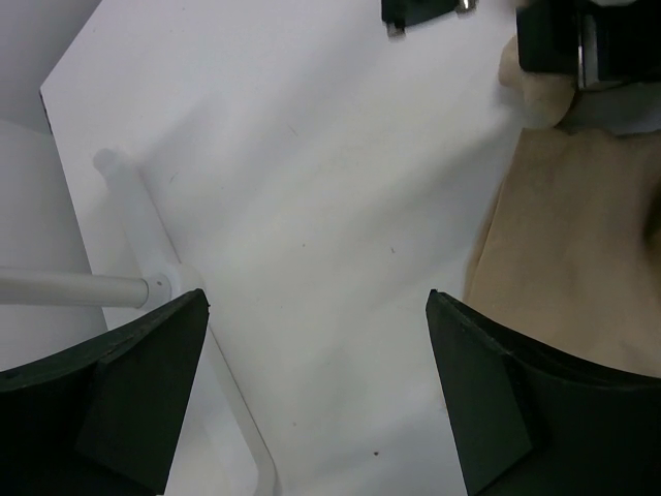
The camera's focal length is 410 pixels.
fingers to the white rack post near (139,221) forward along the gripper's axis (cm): 18.5
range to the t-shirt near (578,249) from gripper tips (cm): 14.5
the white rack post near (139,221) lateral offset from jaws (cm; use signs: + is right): -17.6
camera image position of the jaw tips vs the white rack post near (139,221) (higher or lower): lower
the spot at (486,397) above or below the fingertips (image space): below
